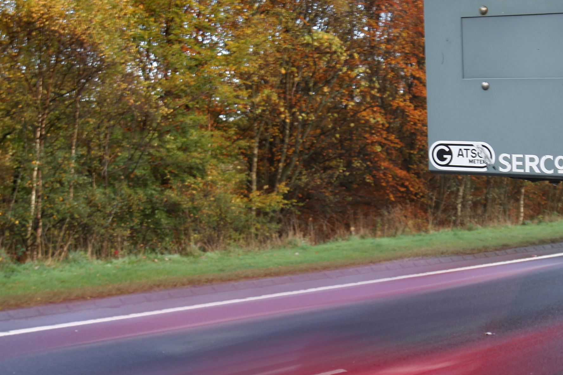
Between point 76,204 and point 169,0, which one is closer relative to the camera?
point 76,204

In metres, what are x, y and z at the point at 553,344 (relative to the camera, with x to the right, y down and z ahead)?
(2.88, 1.67, 8.44)

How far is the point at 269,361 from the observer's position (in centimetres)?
773

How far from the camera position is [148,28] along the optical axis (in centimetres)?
2093

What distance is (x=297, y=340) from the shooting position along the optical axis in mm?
8509

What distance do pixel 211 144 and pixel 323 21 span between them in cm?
575

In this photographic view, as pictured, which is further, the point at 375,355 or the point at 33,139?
the point at 33,139

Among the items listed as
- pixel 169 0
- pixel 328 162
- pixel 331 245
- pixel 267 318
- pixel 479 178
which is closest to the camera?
pixel 267 318

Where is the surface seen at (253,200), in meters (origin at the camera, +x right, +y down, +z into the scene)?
(-0.72, 0.34, 21.79)

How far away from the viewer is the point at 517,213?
99.4 ft

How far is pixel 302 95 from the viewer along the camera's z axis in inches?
935

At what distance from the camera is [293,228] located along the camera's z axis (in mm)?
22907

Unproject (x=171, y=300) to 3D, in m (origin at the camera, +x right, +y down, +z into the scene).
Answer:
(-1.36, 1.41, 10.42)

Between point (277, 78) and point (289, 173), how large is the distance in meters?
3.05

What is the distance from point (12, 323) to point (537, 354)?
5.53m

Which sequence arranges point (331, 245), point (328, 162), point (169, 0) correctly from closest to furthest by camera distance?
point (331, 245) → point (169, 0) → point (328, 162)

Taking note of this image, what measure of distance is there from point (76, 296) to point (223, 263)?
3462mm

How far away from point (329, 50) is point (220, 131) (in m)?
3.84

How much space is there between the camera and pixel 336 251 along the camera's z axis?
14.8 m

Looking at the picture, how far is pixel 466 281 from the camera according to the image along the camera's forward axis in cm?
1212

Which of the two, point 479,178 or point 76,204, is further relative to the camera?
point 479,178

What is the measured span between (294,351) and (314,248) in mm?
7452

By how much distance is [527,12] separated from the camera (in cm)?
226
